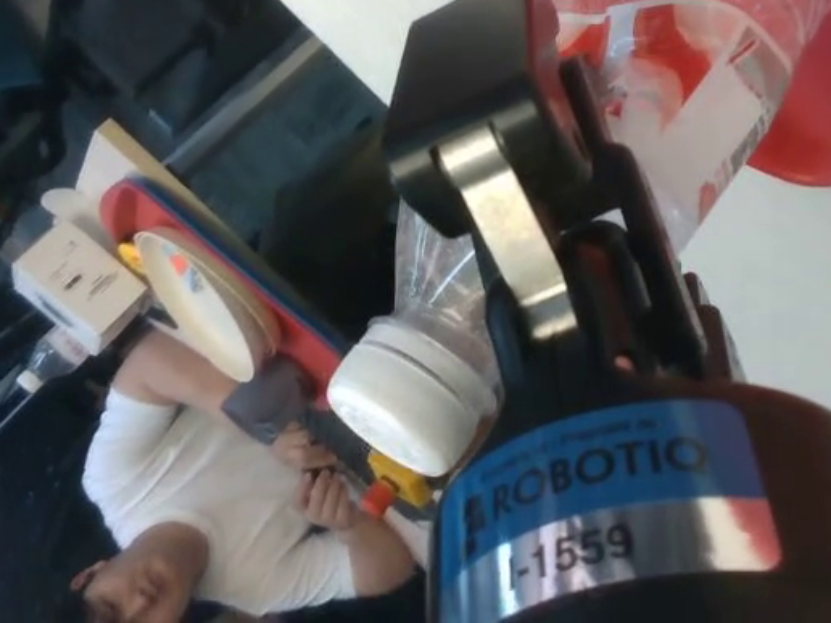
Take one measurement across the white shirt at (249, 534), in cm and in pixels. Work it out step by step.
Actual span ≈ 52.2 cm
Edges: (96, 432), (343, 596)
Apparent span = √((343 - 96)² + (596 - 432)²) = 296 px
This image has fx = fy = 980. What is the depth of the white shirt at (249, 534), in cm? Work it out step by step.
Depth = focal length · actual span / apparent span = 980 · 52.2 / 296 = 172.8 cm
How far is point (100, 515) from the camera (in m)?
1.707
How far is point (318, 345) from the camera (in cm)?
116.4
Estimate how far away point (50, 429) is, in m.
3.690
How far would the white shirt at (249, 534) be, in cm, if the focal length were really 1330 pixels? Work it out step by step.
Depth = focal length · actual span / apparent span = 1330 · 52.2 / 296 = 234.5 cm
